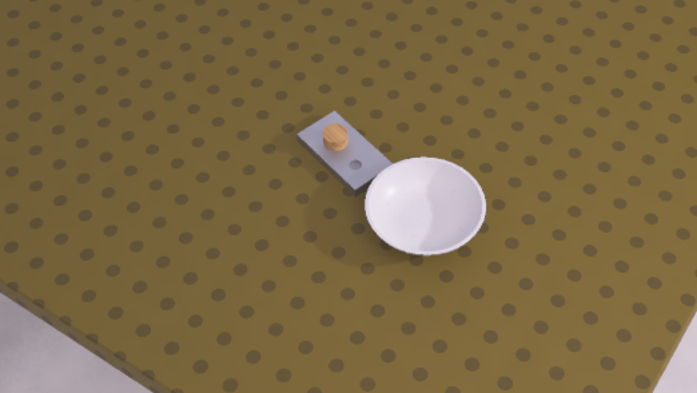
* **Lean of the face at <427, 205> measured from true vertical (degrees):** 90
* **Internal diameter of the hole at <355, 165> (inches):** 0.5
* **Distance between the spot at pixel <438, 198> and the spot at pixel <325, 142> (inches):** 4.6
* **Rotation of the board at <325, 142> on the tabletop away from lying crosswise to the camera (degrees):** 51
